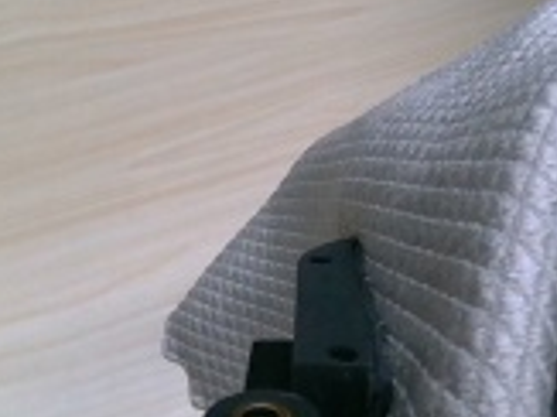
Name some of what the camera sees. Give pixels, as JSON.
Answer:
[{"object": "cloth", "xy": [486, 199]}]

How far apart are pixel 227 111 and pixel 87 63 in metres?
0.072

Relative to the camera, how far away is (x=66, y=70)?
1.177 feet

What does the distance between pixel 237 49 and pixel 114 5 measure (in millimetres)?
69

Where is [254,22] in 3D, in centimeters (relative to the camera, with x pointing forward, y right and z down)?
(38.6, -1.1, -9.4)

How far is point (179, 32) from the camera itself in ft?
1.241

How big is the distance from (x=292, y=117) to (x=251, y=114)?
1.9cm

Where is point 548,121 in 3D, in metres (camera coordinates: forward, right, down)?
(0.085, 0.031, -0.010)

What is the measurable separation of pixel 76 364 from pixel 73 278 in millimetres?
37

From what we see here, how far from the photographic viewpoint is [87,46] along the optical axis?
14.54 inches

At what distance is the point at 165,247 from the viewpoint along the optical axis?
11.81 inches

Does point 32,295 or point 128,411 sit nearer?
point 128,411

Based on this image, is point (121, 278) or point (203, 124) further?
point (203, 124)

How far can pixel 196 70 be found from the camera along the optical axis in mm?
363

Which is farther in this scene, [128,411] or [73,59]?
[73,59]

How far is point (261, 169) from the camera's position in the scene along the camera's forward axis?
32.7 cm

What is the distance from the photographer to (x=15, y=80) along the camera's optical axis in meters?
0.353

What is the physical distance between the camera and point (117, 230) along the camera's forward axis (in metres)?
0.304
